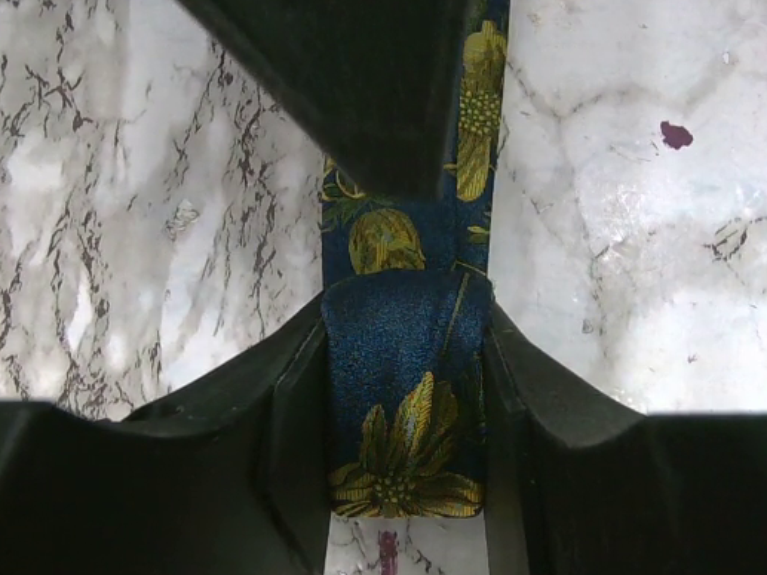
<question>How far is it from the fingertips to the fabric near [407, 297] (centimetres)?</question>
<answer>3.2 centimetres</answer>
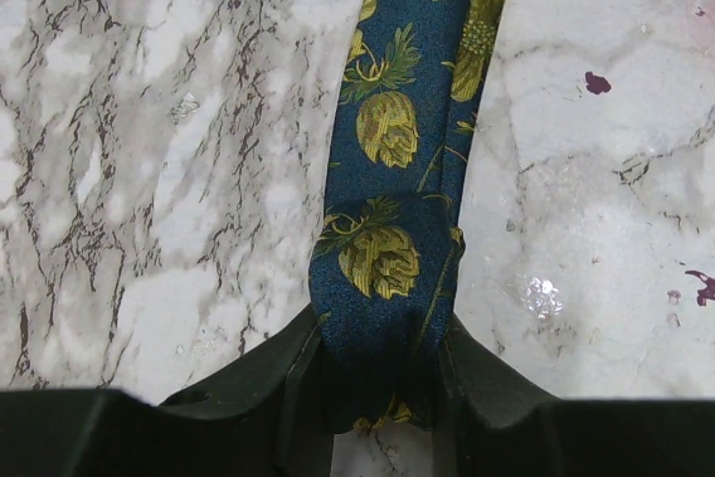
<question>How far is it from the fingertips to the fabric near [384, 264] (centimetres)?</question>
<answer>3.8 centimetres</answer>
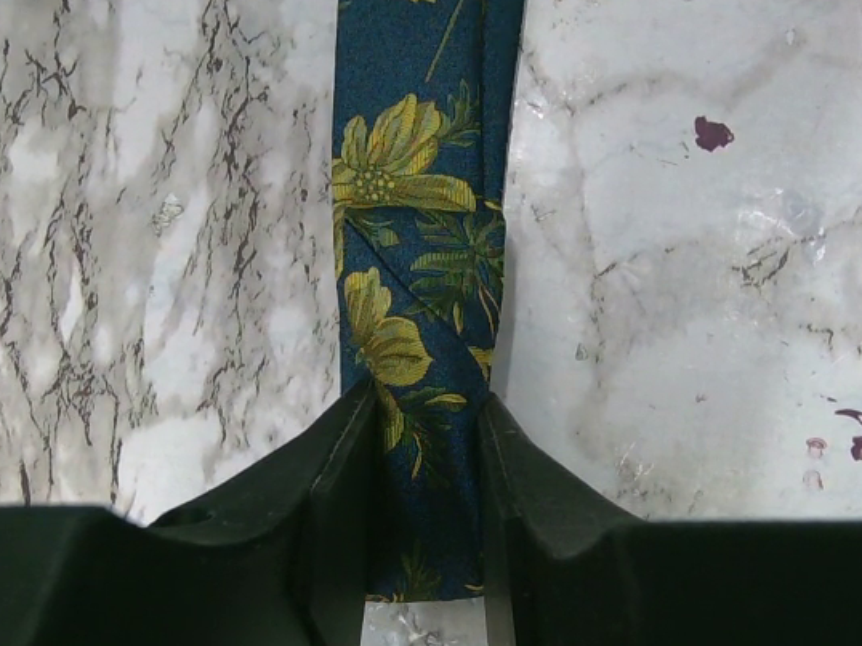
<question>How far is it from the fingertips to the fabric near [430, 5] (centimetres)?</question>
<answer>9.5 centimetres</answer>
